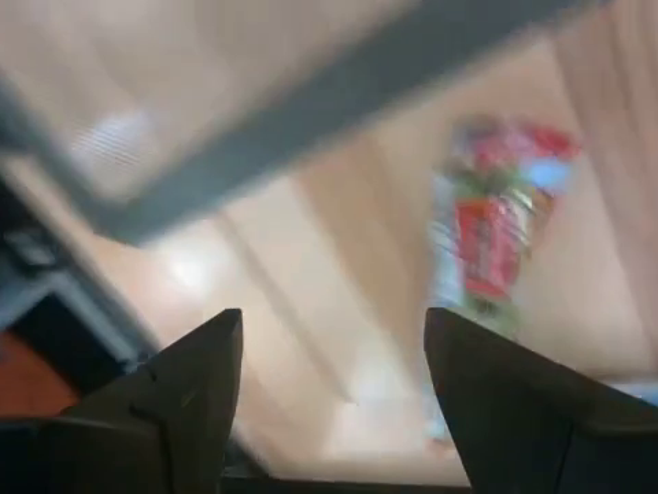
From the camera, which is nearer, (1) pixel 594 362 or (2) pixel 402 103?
(2) pixel 402 103

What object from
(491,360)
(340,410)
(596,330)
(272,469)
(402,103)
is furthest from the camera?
(272,469)

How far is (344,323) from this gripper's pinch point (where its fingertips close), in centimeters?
11.0

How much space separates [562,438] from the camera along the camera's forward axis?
63 mm

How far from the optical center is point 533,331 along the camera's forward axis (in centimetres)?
18.8

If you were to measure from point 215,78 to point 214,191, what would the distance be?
0.050 meters

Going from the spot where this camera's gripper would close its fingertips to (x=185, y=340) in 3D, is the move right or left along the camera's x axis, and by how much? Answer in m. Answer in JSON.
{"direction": "left", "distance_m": 0.028}

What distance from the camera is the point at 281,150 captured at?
0.562ft

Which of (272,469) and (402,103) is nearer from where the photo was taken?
(402,103)

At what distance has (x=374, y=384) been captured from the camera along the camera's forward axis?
239 mm

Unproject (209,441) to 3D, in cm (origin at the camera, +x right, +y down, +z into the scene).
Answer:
(-2.1, 3.5, 7.7)

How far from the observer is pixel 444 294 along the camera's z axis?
19.0 centimetres

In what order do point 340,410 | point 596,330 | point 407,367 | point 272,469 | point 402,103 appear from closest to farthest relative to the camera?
point 402,103 < point 596,330 < point 407,367 < point 340,410 < point 272,469

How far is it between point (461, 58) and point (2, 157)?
0.730ft

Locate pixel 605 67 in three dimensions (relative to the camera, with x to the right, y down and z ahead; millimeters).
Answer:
(76, -50, 129)

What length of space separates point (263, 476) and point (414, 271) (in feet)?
0.761

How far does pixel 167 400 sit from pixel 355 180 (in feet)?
0.406

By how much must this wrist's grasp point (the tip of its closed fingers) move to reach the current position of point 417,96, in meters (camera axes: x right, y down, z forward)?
(0.028, -0.068, 0.037)

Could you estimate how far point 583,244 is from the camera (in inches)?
6.34

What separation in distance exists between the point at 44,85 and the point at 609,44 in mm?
207

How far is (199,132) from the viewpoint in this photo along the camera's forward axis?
176mm

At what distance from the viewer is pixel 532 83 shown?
136mm

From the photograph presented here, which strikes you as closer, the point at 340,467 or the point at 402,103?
the point at 402,103

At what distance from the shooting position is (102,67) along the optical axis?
17.0cm

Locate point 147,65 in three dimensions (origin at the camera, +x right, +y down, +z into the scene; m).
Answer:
(-0.070, -0.070, 0.164)

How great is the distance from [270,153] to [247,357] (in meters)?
0.135

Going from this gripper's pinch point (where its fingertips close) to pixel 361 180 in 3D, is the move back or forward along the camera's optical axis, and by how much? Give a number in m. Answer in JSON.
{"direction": "forward", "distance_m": 0.060}
